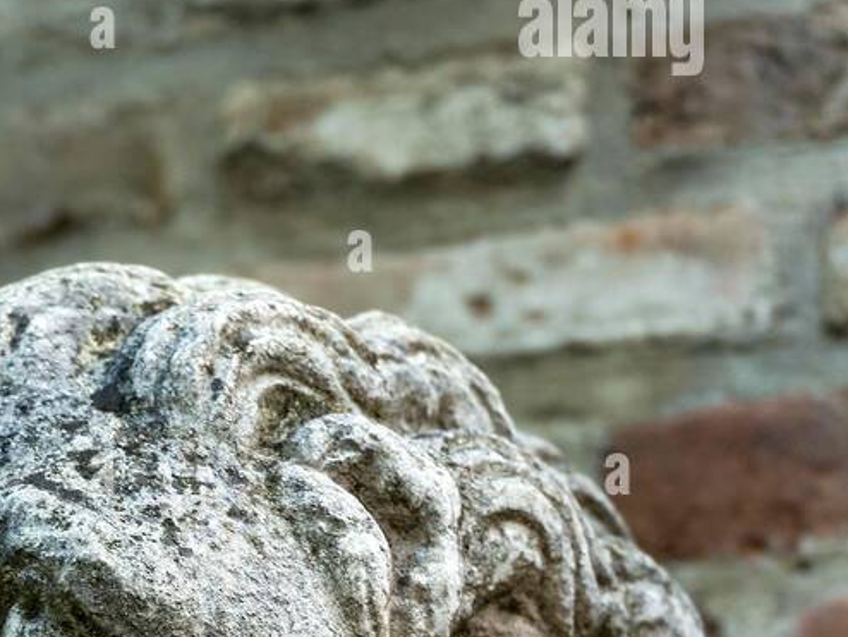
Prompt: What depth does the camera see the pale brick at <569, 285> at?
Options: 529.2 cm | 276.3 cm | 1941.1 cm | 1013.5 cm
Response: 276.3 cm

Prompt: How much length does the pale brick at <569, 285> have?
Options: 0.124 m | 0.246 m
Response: 0.246 m

